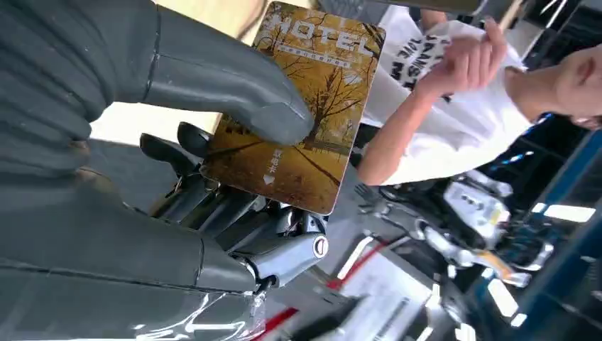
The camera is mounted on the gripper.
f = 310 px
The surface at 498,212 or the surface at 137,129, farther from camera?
the surface at 498,212

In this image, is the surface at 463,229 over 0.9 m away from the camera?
yep

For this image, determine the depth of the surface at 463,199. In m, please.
about 1.83 m

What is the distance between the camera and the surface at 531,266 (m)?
about 1.70 m

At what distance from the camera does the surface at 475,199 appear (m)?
about 1.82 m

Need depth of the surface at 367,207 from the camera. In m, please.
about 2.22 m

